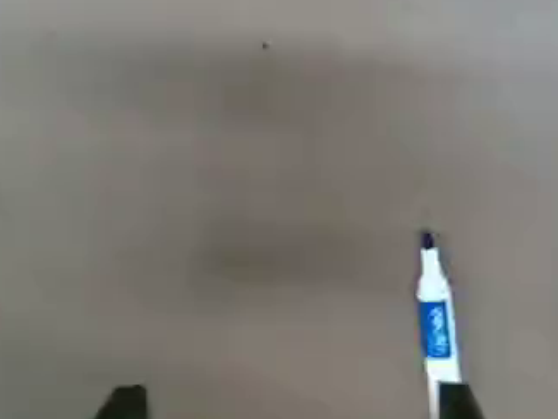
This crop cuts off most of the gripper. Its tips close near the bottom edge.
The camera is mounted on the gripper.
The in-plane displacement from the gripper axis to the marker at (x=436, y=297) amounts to 5.5 centimeters to the right and 2.3 centimeters down.
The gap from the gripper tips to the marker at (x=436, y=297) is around 16.1 centimeters.
